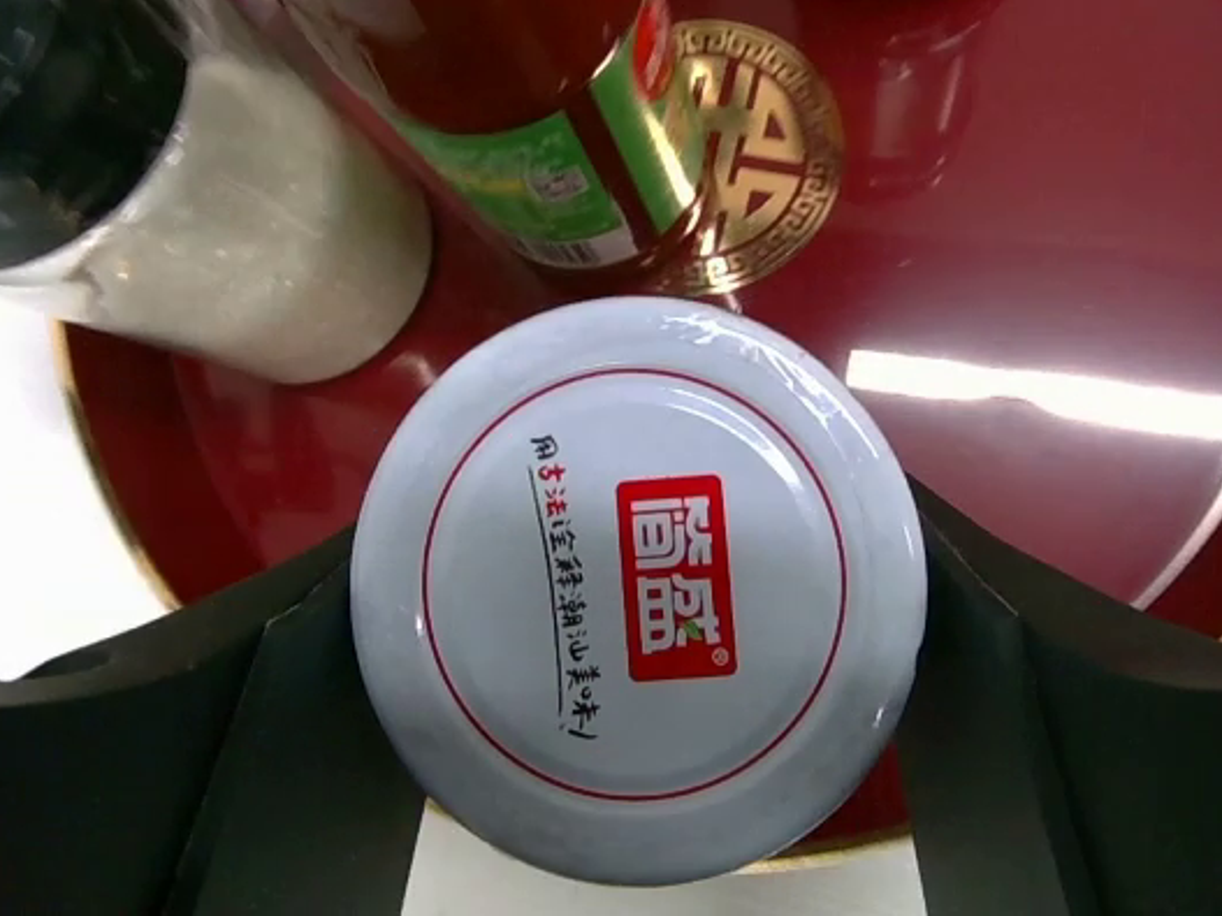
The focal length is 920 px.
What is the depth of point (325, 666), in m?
0.090
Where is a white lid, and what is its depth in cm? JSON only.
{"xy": [638, 469], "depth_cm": 9.4}
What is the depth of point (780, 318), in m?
0.209
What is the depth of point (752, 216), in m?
0.215
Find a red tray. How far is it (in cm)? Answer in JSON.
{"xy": [1107, 267], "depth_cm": 20.2}
